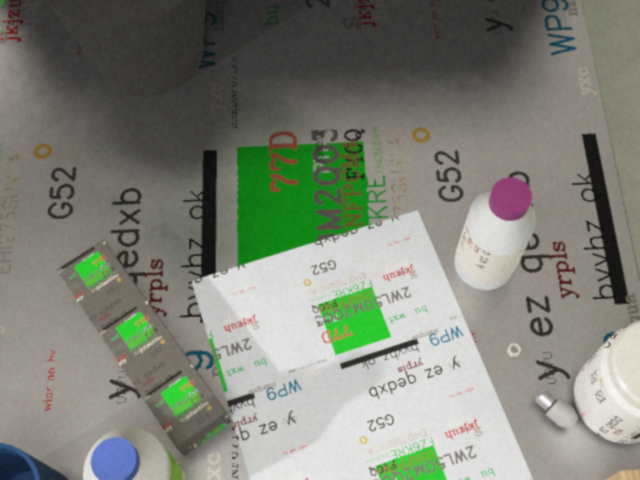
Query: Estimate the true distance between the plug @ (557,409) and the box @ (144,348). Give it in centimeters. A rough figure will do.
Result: About 33 centimeters.
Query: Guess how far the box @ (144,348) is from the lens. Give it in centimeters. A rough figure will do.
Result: About 69 centimeters.
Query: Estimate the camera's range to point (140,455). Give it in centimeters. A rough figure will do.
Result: About 59 centimeters.
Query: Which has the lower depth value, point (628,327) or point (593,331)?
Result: Point (628,327).
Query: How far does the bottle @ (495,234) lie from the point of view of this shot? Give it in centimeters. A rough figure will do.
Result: About 66 centimeters.
